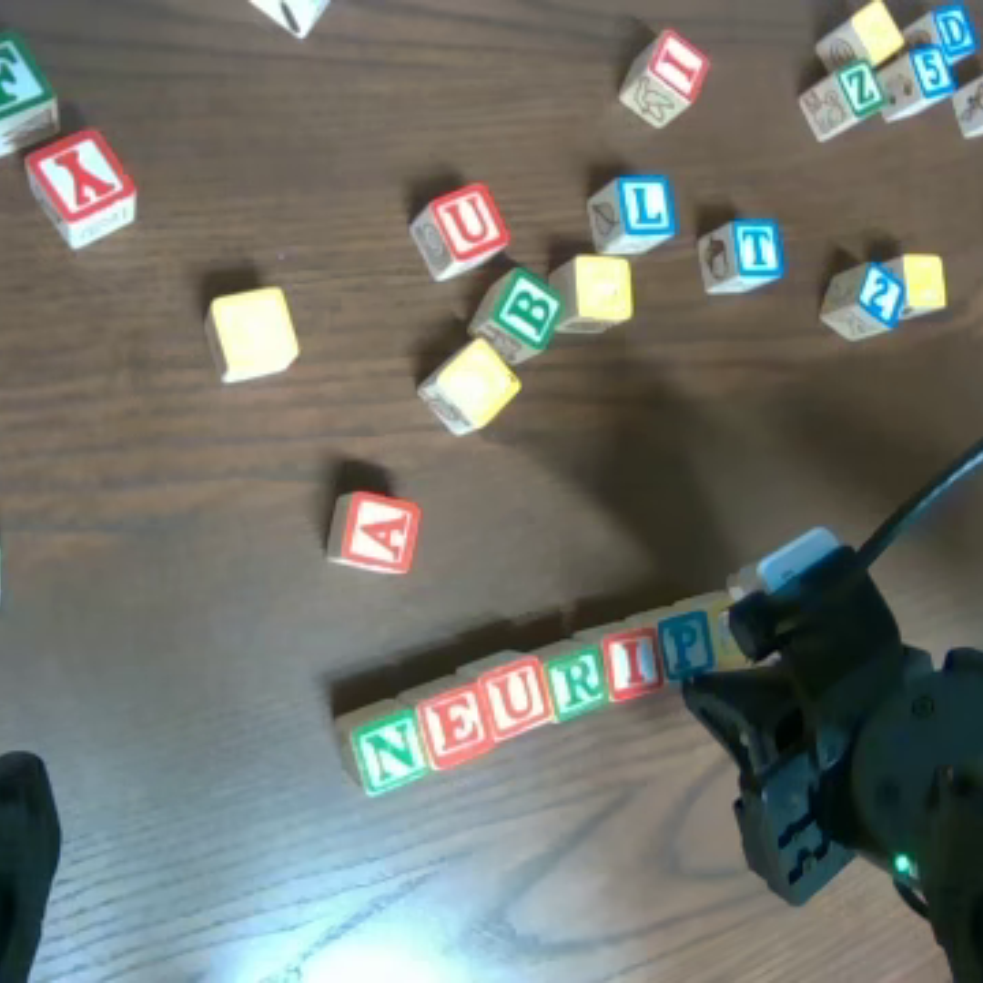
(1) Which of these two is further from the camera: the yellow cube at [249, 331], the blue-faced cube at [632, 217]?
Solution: The blue-faced cube is further.
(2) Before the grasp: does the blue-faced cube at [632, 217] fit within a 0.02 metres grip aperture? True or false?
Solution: false
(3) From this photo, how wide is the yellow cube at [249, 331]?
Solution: Probably around 3.3 centimetres.
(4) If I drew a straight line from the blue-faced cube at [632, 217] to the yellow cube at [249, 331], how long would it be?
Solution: Approximately 19.7 centimetres.
